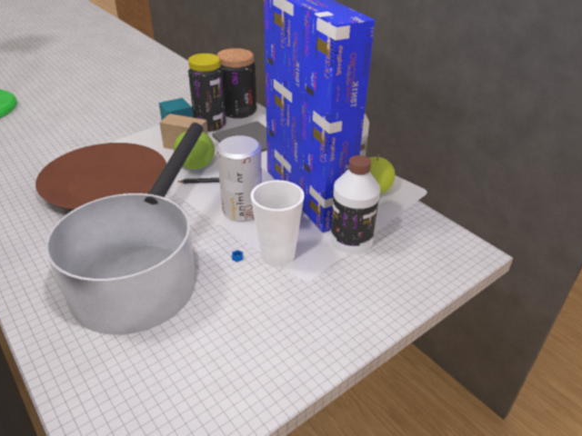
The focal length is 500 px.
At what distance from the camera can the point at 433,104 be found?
116.7 cm

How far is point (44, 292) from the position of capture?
67.1 cm

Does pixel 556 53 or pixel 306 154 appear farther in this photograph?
pixel 556 53

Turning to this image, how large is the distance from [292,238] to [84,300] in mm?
271

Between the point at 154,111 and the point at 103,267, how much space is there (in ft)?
1.669

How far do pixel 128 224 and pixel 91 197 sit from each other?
164mm

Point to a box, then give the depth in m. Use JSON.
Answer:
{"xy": [315, 95], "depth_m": 0.677}

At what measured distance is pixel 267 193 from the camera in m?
0.702

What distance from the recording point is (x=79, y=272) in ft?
2.270

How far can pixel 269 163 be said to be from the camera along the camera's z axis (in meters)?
0.895

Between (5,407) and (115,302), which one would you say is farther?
(5,407)

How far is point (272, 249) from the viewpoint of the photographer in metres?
0.692

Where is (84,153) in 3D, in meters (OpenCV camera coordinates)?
(-0.378, -0.117, 0.923)

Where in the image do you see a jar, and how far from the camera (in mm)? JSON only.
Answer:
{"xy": [238, 83], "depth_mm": 1033}

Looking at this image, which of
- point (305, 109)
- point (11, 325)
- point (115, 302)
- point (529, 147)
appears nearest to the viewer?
point (115, 302)

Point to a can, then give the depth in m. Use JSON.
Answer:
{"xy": [238, 175], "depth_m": 0.742}

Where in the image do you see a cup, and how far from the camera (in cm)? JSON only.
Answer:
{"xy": [277, 222], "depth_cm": 65.5}

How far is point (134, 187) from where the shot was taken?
863 mm

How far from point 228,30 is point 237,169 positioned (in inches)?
47.27

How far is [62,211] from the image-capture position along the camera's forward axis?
32.05 inches

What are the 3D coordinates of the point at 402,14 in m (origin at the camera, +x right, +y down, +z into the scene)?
(0.258, -0.473, 1.144)
